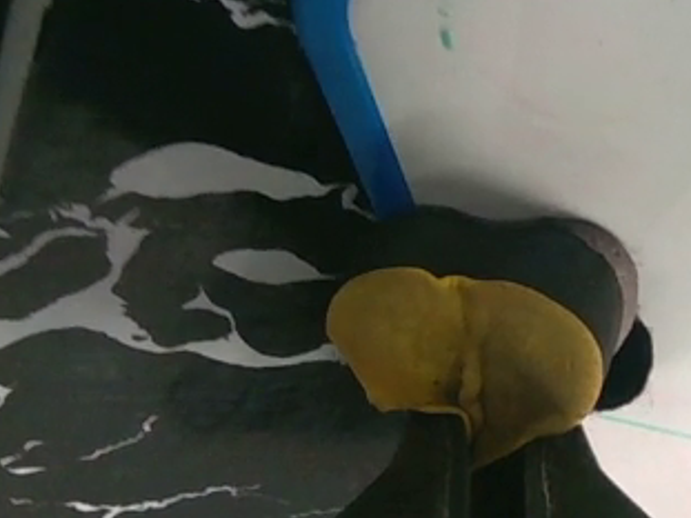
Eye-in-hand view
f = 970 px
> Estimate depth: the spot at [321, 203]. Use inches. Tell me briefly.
Around 5 inches.
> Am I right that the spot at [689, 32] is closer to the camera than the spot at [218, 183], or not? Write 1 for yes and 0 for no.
1
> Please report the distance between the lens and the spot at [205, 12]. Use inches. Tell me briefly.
It's about 4 inches away.
